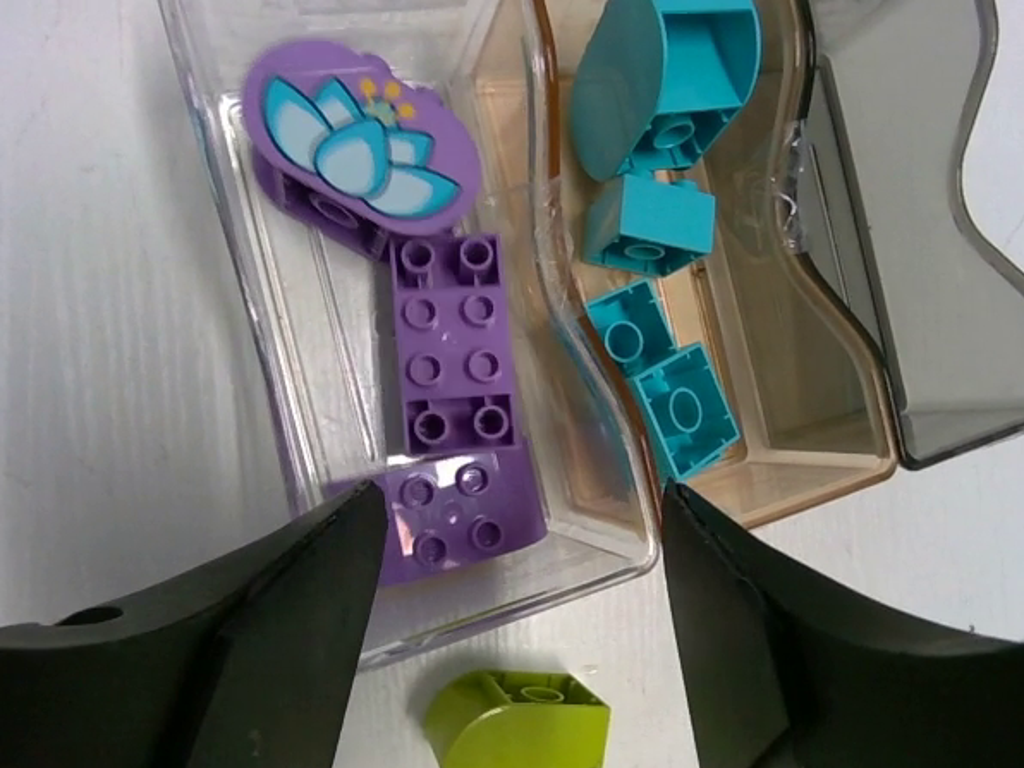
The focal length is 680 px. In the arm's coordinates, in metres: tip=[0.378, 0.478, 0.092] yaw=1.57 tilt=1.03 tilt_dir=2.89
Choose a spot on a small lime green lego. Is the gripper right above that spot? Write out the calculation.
Small lime green lego: pixel (512, 725)
Where the gripper would land: (469, 494)
Error right in the image: about 0.012 m
Error up in the image: about -0.064 m
Image right, in the arm's axes = (cos(yaw), sin(yaw)) = (cos(1.57), sin(1.57)) = (0.001, 1.000)
Image up, in the arm's axes = (-sin(yaw), cos(yaw)) = (-1.000, 0.001)
Move = error right * image right + error up * image up = 0.012 * (0.001, 1.000) + (-0.064) * (-1.000, 0.001) = (0.064, 0.012) m
Target = tip + move = (0.378, 0.478) + (0.064, 0.012) = (0.442, 0.490) m
Distance to move = sqrt(0.064^2 + 0.012^2) = 0.065 m
Lined up (within 0.02 m)? 0.065 >= 0.02, so no
